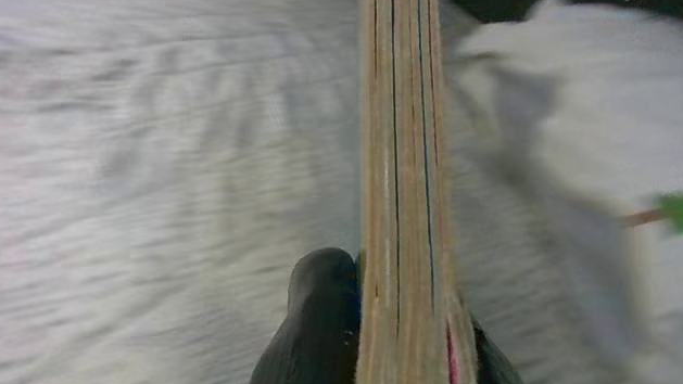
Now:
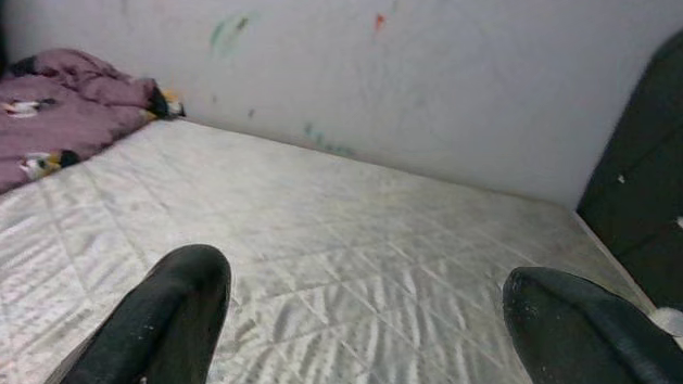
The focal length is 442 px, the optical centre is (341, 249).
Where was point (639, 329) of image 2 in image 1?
on the gripper
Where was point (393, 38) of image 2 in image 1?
out of view
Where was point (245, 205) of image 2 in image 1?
out of view
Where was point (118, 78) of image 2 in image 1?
out of view
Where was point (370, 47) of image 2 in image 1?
out of view
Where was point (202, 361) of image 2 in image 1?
on the gripper
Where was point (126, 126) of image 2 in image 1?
out of view
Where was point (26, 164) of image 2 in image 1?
out of view
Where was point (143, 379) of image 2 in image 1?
on the gripper
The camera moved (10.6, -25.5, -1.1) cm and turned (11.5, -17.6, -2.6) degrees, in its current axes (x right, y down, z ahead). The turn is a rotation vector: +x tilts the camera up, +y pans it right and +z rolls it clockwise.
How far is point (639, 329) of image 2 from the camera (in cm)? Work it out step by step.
Same point in image 1: it moves with the camera, so can't triangulate
Depth by eye ~ 6.8 cm
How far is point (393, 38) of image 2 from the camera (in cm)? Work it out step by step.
Same point in image 1: out of view, so can't triangulate
Depth by eye ~ 120.2 cm
